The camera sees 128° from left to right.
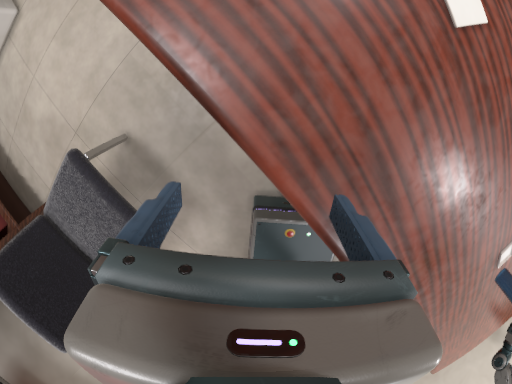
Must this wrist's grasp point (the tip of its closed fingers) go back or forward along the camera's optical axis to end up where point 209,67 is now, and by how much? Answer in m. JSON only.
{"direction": "forward", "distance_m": 0.153}

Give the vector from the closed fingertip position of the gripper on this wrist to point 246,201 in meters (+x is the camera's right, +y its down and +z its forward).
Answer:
(-0.054, 0.046, 1.100)

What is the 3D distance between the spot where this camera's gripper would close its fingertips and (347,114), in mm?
274

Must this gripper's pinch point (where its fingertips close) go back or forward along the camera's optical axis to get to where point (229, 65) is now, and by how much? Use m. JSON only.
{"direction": "forward", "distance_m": 0.152}

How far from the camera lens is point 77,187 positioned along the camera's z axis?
0.722 metres

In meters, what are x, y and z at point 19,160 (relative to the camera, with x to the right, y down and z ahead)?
(-1.913, -0.255, 1.129)

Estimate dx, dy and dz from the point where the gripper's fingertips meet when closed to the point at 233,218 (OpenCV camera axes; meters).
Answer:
(-0.131, 0.147, 1.150)

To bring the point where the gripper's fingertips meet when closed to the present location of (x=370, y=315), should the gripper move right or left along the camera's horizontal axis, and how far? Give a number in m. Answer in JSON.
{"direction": "right", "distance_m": 0.032}

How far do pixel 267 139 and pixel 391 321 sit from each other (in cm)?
34.2

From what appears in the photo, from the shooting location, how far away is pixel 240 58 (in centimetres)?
31.1

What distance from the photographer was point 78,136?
108.0 cm

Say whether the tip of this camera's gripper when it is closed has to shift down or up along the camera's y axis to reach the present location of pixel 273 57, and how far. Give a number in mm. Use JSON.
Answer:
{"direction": "up", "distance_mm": 213}

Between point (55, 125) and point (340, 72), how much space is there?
1622mm

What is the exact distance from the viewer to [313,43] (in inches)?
11.70

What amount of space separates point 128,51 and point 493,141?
1.487 metres

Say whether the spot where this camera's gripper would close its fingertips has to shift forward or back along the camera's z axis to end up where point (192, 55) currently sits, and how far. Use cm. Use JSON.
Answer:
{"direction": "forward", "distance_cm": 14.3}

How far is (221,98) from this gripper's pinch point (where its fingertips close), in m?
0.240

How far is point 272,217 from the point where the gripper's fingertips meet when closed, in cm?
86.7

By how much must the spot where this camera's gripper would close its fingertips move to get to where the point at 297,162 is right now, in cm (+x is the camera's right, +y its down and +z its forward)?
(7.0, -5.7, 22.3)

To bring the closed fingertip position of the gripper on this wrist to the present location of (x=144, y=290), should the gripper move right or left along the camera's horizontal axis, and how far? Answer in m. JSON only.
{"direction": "left", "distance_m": 0.034}
